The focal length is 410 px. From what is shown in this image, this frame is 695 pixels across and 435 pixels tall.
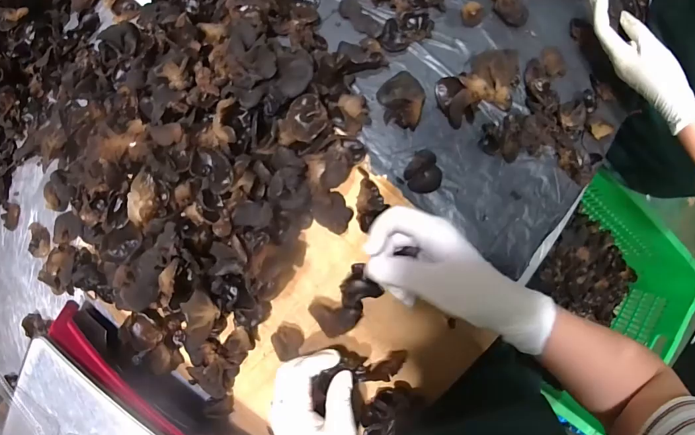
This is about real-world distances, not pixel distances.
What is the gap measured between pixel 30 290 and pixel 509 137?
0.536 meters

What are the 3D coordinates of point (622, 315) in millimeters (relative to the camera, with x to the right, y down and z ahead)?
(655, 205, 778)

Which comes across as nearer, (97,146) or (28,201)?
(97,146)

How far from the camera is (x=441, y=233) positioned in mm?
295

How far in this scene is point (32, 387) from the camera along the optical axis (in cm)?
24.6

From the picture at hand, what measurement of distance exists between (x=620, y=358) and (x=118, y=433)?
41.0 centimetres

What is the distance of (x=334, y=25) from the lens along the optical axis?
37.2 centimetres

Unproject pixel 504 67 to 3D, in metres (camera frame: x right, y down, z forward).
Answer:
(0.150, -0.142, 0.346)

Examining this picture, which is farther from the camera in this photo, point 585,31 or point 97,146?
point 585,31

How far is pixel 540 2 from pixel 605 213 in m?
0.517

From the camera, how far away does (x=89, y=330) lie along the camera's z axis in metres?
0.327

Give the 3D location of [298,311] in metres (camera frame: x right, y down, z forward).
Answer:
(-0.043, 0.084, 0.360)

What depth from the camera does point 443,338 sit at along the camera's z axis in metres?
0.360

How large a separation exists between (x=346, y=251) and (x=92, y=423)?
26.8 centimetres

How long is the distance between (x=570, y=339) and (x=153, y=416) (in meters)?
0.336

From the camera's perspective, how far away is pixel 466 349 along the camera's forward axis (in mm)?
360

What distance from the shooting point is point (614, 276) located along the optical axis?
0.754m

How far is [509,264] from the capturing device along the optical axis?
1.190 feet

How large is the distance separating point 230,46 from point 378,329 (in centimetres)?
28.6

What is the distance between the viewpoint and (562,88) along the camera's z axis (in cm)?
36.8
